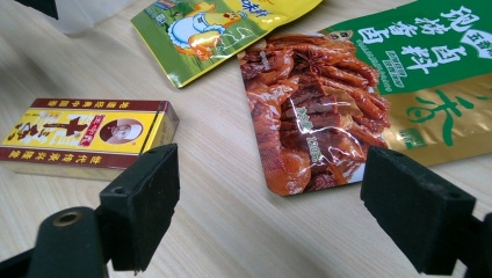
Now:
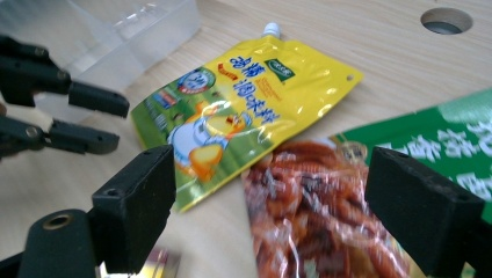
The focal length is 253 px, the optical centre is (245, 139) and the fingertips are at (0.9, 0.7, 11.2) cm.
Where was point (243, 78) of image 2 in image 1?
out of view
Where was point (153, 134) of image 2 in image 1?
[154, 29]
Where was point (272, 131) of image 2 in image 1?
[265, 22]
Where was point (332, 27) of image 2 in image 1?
out of view
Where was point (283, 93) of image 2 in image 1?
[275, 0]
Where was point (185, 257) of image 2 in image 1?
[184, 120]
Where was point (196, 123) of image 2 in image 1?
[195, 16]
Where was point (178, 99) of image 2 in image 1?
[177, 2]
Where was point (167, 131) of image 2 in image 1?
[167, 24]
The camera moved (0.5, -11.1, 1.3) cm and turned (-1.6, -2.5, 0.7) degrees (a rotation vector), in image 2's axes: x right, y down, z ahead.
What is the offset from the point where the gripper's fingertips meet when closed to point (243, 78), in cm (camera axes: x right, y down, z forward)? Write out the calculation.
Same point in image 1: out of view, so can't triangulate
Depth by eye ≈ 25.7 cm
Right of the camera = (x − centre x) × depth / focal length = (243 − 245) × 25.7 / 253 = -0.2 cm
Down from the camera = (y − centre y) × depth / focal length = (78 − 139) × 25.7 / 253 = -6.2 cm
Offset = (right, down, depth) − fingertips = (-0.2, -6.2, 25.7) − (0.9, 0.7, 11.2) = (-1.1, -6.9, 14.5) cm
Is that point where the fingertips would close? no
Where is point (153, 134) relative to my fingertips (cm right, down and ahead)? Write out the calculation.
Same point in image 1: (154, 29)
Lens distortion: small
With the camera's turn undone = (154, 29) rotated by (1.6, 2.5, -0.7) degrees = (164, 23)
Shift in y = 23 − 134 = -111 px
Pixels from centre = 23 − 139 = -116 px
Depth = (focal length × move down − pixels from centre × move ahead) / shift = (253 × (-11.1) − (-116) × 1.3) / (-111) = (-2808.3 − (-150.8)) / (-111) = -2657.5 / (-111) = 23.9 cm
Right of the camera = (x − centre x) × depth / focal length = (153 − 245) × 23.9 / 253 = -8.7 cm
Down from the camera = (y − centre y) × depth / focal length = (134 − 139) × 23.9 / 253 = -0.5 cm
Offset = (right, down, depth) − fingertips = (-8.7, -0.5, 23.9) − (0.9, 0.7, 11.2) = (-9.6, -1.2, 12.7) cm
Is that point where the fingertips would close? no
